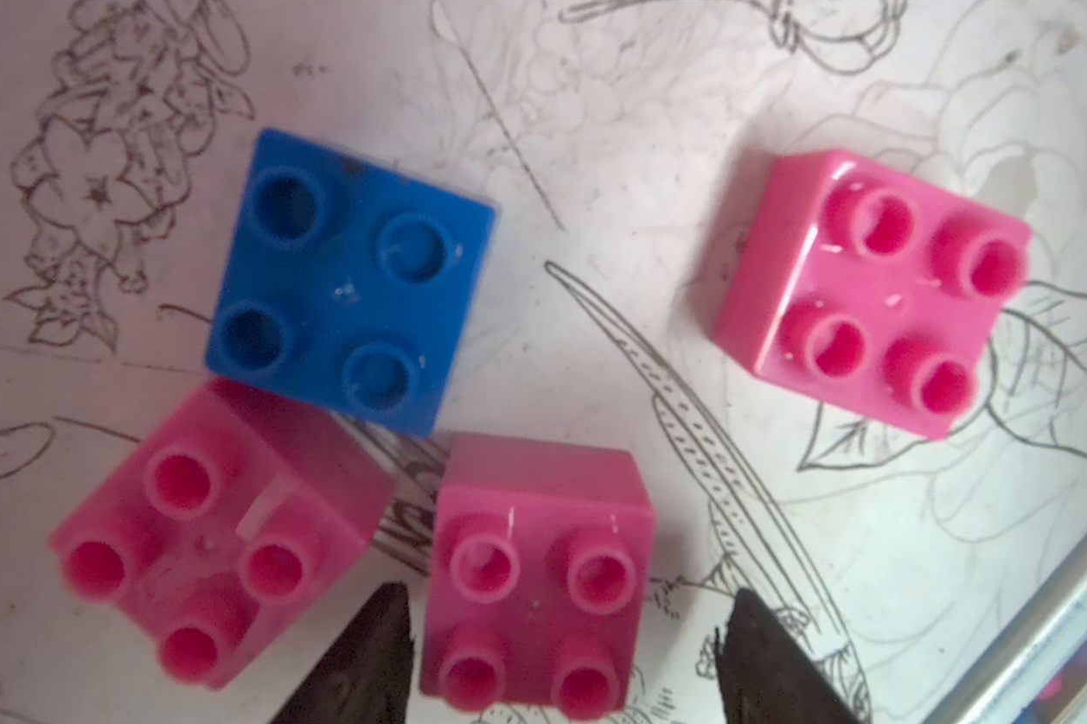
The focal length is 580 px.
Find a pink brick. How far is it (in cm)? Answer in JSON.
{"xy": [231, 520], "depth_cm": 8.0}
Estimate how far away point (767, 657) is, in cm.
7.8
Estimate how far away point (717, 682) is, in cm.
11.1
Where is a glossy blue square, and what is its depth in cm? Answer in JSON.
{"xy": [358, 246], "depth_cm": 7.6}
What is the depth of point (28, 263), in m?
0.09
